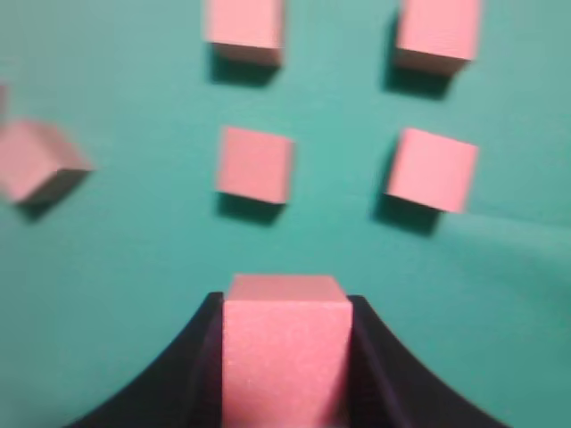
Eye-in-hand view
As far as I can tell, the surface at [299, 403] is 10cm from the camera.
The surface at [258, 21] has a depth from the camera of 19cm.
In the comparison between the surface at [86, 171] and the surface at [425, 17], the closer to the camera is the surface at [425, 17].
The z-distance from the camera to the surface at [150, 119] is 22cm.
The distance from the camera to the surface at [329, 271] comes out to 22cm.
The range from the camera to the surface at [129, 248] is 23cm.
